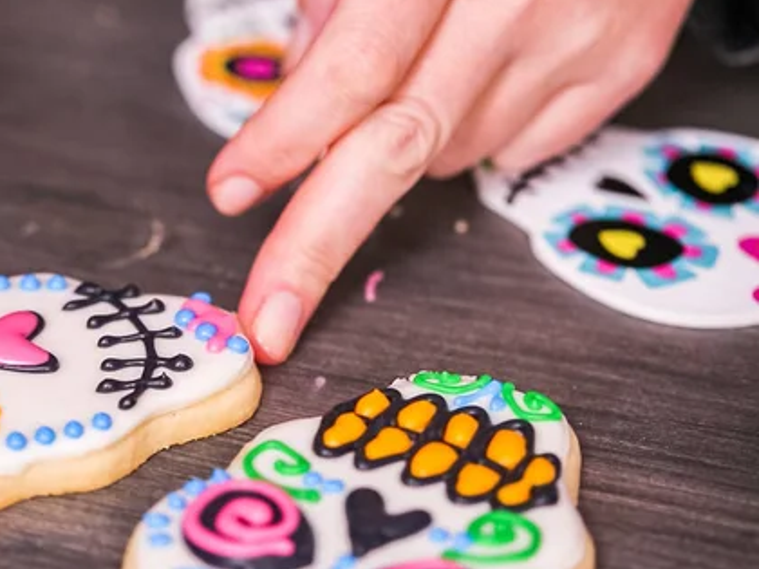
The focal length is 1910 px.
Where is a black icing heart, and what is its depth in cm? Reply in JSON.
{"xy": [378, 521], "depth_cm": 35.0}
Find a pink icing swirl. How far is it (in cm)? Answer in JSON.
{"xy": [243, 521], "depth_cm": 34.9}
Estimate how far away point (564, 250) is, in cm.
44.1
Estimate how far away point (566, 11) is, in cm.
43.9
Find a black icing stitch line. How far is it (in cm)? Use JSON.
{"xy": [141, 336], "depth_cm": 39.1}
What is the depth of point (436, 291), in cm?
43.1
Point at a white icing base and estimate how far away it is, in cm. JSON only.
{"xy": [9, 387], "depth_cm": 37.6}
